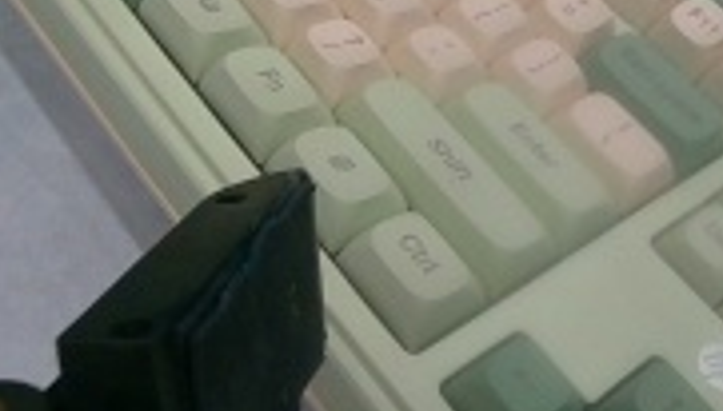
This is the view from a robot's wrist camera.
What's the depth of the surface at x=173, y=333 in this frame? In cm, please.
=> about 7.2 cm
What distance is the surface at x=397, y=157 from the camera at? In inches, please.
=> about 6.7 in
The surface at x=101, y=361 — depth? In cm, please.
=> about 7.2 cm
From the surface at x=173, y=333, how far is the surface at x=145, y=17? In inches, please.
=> about 5.1 in
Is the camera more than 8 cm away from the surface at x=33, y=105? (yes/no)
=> yes
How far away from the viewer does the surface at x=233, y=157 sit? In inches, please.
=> about 6.7 in
